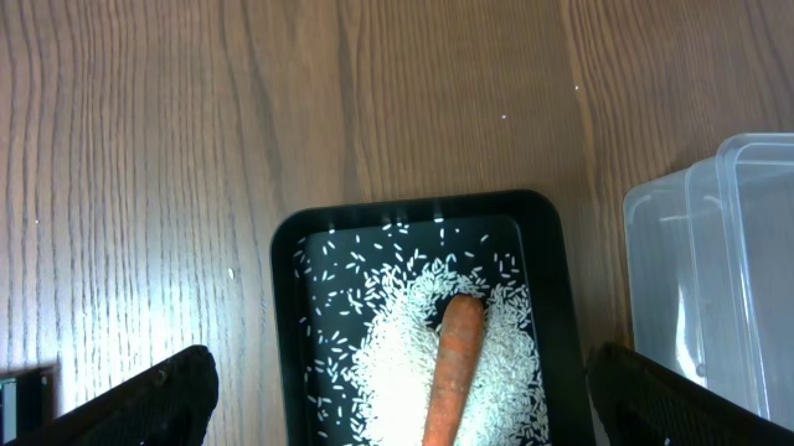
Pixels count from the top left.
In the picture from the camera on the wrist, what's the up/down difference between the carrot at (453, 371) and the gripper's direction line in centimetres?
The up/down move of the end effector in its own frame that lines it up with the carrot at (453, 371) is 12.6 cm down.

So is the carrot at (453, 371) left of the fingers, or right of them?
Relative to my fingers, the carrot at (453, 371) is on my right.

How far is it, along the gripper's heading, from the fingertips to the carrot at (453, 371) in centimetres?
Along the gripper's pointing direction, the carrot at (453, 371) lies ahead of the fingertips by 11.9 cm.

